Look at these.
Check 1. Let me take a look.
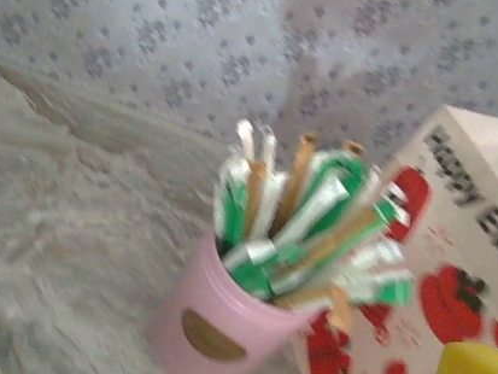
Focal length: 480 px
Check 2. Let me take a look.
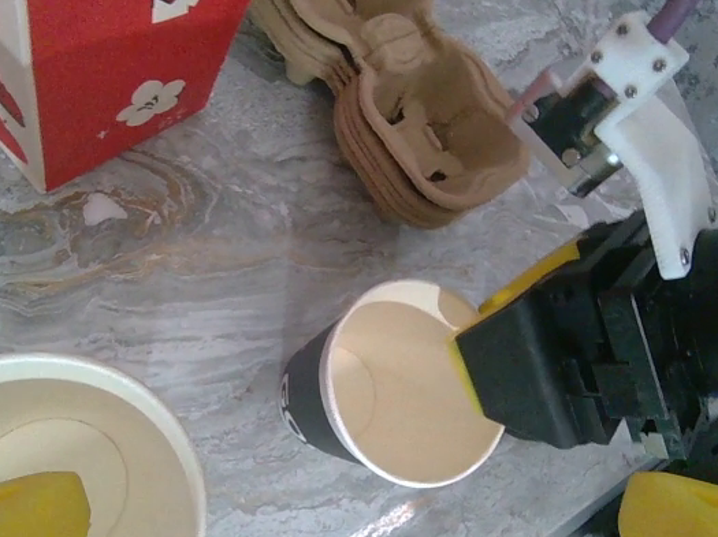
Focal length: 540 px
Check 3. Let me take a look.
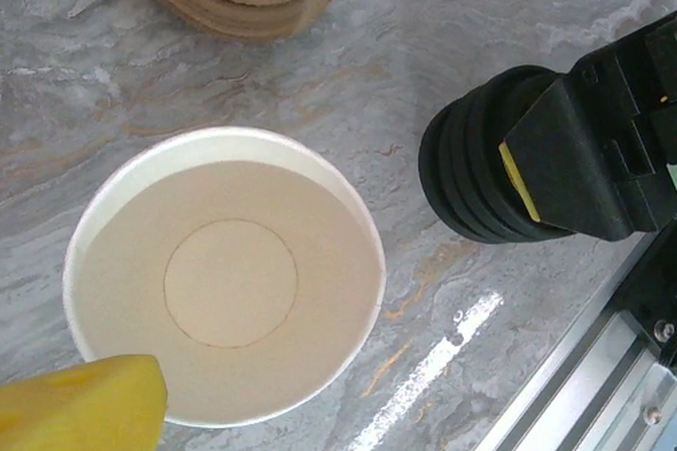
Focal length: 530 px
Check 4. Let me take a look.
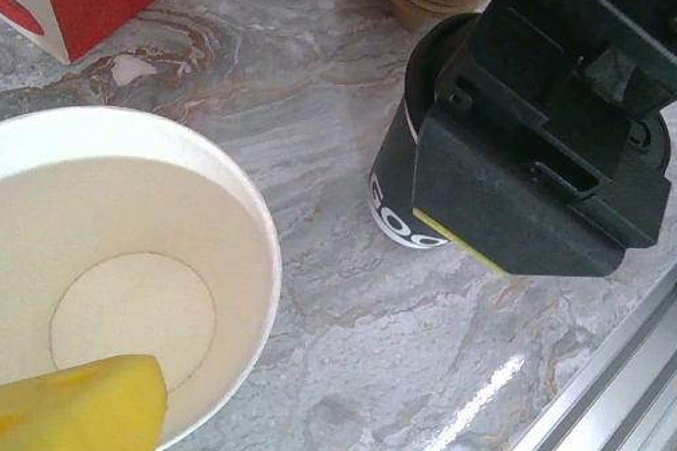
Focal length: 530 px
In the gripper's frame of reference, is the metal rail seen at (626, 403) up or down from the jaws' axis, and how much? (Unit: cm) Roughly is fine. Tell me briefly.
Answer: 19 centimetres down.
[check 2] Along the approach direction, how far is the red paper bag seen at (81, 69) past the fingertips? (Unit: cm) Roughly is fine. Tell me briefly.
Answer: Approx. 15 centimetres.
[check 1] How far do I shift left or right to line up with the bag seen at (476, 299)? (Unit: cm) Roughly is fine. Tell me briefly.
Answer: Should be 19 centimetres to the right.
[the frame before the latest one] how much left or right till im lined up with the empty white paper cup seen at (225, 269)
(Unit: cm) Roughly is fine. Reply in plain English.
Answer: Roughly 10 centimetres to the left for the empty white paper cup seen at (225, 269).
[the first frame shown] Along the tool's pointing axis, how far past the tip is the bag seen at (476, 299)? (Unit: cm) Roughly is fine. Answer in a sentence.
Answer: The bag seen at (476, 299) is 18 centimetres ahead.
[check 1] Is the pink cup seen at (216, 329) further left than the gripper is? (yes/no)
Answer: no
